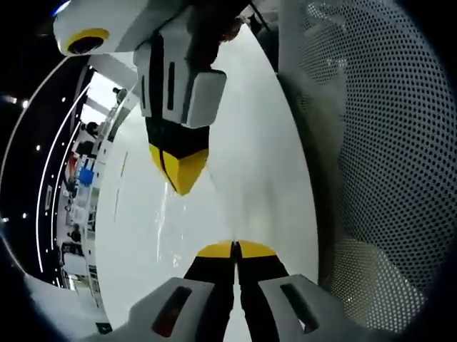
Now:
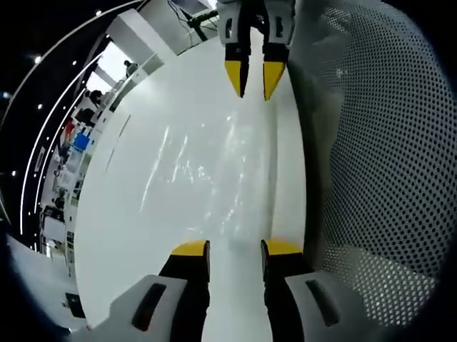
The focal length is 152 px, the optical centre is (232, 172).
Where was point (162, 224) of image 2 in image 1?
[172, 258]
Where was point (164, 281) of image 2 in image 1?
on the gripper
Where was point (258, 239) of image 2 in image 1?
hidden
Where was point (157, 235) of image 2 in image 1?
[170, 269]
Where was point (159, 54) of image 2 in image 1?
hidden
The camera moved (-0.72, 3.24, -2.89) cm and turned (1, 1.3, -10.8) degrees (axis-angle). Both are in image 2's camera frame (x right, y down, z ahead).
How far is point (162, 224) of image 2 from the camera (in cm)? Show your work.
Match in image 1: (172, 258)
Lens distortion: too large to triangulate
Estimated depth ≈ 22.4 cm
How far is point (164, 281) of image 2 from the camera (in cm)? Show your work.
Match in image 1: it moves with the camera, so can't triangulate
Estimated depth ≈ 5.3 cm
